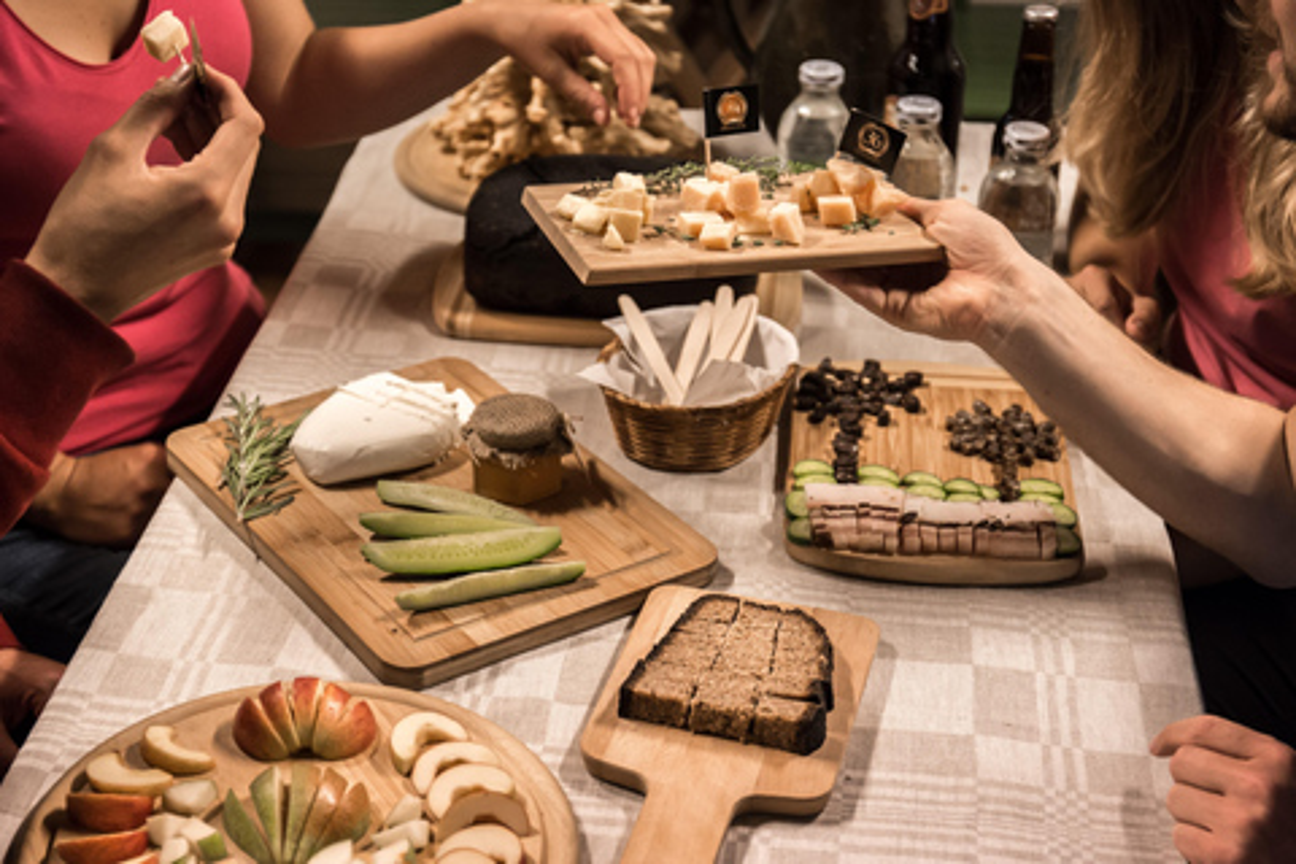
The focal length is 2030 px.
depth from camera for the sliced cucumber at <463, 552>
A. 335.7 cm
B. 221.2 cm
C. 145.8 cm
C. 145.8 cm
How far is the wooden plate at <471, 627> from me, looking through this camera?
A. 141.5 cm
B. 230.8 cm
A. 141.5 cm
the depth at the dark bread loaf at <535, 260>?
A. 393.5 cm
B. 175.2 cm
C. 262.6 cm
B. 175.2 cm
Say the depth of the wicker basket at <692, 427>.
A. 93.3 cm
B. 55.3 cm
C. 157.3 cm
C. 157.3 cm
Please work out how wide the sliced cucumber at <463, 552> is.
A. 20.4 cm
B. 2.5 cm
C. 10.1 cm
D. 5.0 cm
B. 2.5 cm
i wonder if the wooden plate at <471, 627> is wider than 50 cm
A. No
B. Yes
A. No
